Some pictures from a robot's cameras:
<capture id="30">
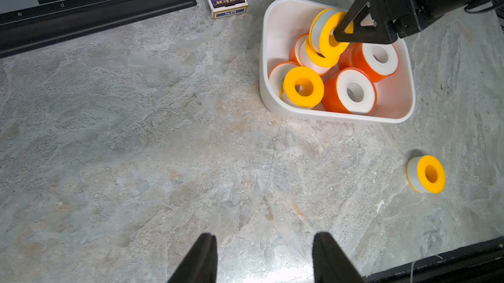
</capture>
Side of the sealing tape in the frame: right.
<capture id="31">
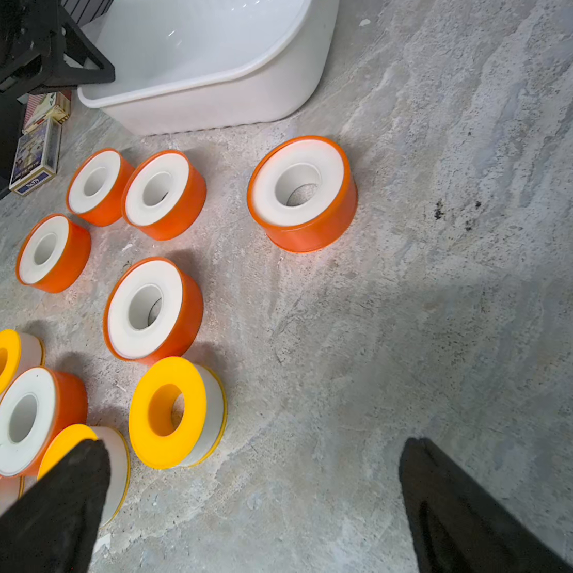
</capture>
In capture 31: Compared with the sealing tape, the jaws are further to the right in the image.
